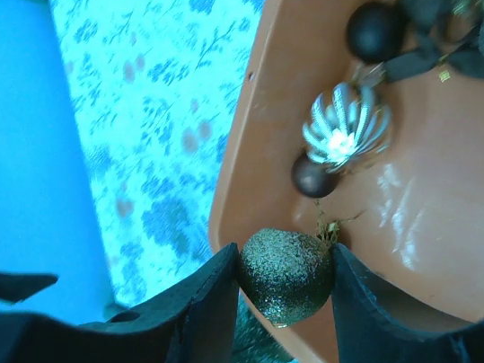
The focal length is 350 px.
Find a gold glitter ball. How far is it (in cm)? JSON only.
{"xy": [286, 267], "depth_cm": 12.4}
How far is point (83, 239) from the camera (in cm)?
83.4
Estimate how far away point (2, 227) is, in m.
0.714
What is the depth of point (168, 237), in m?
0.605
